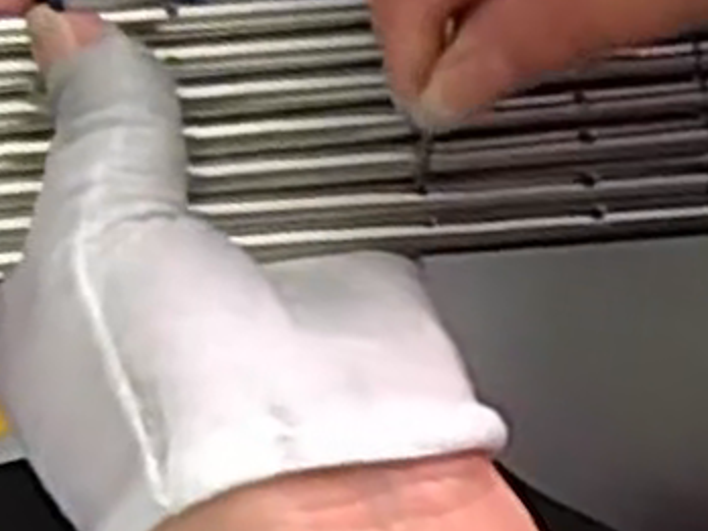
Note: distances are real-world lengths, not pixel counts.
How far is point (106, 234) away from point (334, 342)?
0.042 meters

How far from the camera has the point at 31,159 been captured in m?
0.301

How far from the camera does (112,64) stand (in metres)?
0.285

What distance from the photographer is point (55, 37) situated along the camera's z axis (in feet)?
0.957

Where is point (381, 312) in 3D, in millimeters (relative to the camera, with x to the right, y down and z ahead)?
(5, 8, 275)

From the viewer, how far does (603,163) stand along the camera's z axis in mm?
315

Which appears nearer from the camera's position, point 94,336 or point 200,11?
point 94,336

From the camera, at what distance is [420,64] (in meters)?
0.272

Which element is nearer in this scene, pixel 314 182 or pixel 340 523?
pixel 340 523

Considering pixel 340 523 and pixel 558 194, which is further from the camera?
pixel 558 194

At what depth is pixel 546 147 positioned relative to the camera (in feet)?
1.029

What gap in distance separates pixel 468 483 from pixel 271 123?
0.277 feet

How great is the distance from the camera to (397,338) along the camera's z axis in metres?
0.269

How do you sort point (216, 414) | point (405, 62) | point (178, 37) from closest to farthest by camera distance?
1. point (216, 414)
2. point (405, 62)
3. point (178, 37)

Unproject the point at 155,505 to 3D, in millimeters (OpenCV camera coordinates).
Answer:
(-30, 37, 242)

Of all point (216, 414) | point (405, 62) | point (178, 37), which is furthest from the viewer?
point (178, 37)

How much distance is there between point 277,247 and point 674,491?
451mm

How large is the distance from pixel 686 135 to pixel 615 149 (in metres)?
0.015

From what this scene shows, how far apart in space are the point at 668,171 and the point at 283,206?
0.251 feet

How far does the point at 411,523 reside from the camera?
10.07 inches

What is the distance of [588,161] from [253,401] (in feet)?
0.326

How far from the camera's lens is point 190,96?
30.6 cm

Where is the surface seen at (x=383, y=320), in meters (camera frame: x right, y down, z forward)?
(0.005, 0.009, 0.273)
